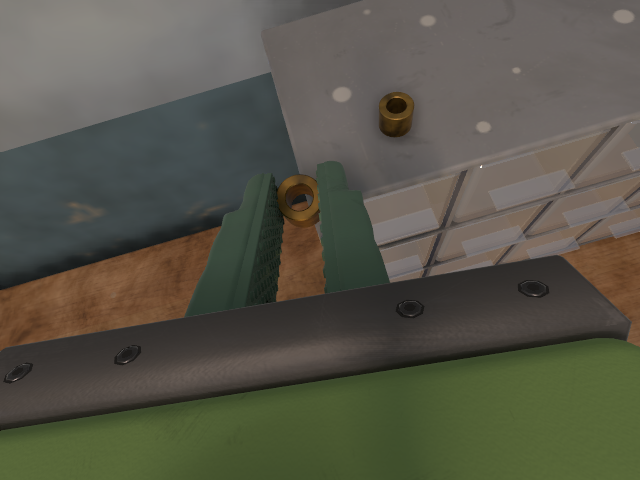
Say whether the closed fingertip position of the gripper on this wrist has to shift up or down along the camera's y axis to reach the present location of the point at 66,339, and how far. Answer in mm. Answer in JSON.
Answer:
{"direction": "down", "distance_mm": 41}

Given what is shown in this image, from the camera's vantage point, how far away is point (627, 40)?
260 mm

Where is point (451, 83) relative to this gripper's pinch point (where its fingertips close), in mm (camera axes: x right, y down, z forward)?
(95, -81, 81)

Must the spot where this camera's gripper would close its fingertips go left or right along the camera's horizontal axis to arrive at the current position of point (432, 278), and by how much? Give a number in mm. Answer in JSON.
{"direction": "right", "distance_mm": 30}

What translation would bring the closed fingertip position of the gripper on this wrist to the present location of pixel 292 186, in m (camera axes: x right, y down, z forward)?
(-0.003, -0.002, -0.005)

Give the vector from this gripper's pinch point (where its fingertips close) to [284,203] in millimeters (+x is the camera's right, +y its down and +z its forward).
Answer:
(-6, 6, -7)

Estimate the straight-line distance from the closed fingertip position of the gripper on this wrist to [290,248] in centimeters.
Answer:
38.1

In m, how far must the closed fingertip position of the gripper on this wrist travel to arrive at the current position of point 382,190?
0.076

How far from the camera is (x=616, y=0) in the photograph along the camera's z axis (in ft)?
0.898

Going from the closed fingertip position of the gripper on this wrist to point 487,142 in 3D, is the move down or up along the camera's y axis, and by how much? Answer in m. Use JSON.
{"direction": "up", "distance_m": 0.037}

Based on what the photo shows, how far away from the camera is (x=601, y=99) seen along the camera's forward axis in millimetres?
247

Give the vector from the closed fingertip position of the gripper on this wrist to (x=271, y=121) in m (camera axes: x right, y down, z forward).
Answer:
(-0.046, -0.112, 0.274)

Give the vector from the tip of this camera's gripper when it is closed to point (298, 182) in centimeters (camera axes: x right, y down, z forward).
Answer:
(0.0, -0.4, -0.6)

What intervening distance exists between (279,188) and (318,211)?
0.020 m

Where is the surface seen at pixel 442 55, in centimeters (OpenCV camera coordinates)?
(8.3, -12.5, 27.5)

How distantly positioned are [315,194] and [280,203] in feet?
0.052

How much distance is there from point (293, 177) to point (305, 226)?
0.025 metres

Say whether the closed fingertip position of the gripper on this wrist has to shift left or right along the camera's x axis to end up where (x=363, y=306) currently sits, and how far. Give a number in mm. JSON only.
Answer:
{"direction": "right", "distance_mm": 17}

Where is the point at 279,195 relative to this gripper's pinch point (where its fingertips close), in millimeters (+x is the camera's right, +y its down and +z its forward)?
(-9, 2, -6)

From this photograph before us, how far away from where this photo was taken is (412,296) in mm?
72
